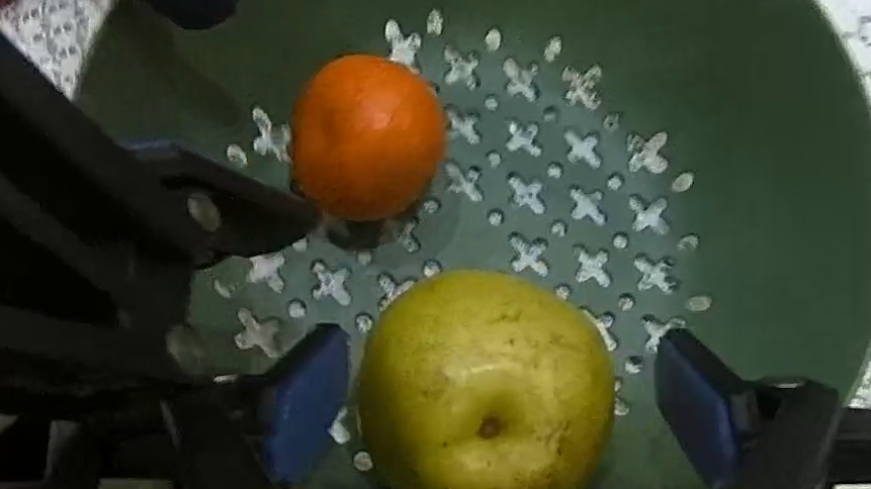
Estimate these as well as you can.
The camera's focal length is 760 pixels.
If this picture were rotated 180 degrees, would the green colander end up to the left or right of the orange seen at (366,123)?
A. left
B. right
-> A
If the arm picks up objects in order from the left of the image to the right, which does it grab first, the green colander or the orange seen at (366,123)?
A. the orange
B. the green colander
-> A
